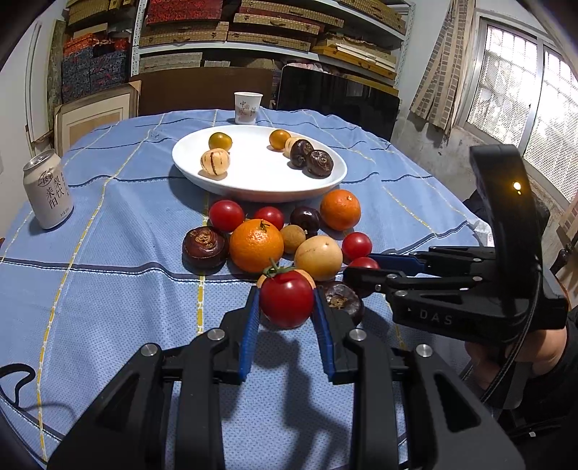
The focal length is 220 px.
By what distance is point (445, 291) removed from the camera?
0.10 meters

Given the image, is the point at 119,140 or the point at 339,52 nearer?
the point at 119,140

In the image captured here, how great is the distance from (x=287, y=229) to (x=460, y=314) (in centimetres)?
15.9

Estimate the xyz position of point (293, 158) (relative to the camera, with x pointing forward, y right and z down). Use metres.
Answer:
(0.327, 0.012, -0.122)

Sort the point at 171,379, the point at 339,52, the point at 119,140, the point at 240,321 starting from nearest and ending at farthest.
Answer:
the point at 171,379 < the point at 240,321 < the point at 119,140 < the point at 339,52

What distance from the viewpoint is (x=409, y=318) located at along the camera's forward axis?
0.339 ft

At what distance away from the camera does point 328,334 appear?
0.08 meters

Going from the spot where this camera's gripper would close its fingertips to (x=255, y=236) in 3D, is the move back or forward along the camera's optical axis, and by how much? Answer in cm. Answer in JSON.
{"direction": "forward", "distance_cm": 4.1}

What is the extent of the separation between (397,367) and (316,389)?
85 millimetres

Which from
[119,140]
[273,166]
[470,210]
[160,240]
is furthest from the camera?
[470,210]

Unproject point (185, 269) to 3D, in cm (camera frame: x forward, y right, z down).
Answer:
(17.7, -8.7, 2.7)

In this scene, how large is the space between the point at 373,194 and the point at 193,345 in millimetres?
327

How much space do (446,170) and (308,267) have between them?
1641 millimetres

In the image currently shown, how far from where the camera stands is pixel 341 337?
0.08m

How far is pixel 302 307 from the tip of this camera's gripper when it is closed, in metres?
0.03

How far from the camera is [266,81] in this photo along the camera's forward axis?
113.8 centimetres

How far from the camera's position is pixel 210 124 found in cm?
48.0

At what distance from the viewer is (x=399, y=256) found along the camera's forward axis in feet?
0.60

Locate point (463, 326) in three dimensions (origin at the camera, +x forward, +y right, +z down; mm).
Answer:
(79, 90, 44)

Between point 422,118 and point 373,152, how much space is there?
4.463 ft

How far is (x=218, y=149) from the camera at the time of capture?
26.2 centimetres

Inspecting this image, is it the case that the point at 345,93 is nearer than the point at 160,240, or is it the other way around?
the point at 160,240

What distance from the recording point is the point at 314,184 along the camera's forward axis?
30.7 centimetres

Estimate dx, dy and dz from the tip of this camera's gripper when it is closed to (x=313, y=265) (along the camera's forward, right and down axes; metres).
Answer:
(0.046, 0.023, -0.013)

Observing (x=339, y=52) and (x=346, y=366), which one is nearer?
(x=346, y=366)

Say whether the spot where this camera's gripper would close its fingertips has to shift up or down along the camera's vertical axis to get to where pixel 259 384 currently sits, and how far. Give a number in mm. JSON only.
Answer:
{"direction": "down", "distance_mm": 59}

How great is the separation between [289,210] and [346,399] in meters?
0.21
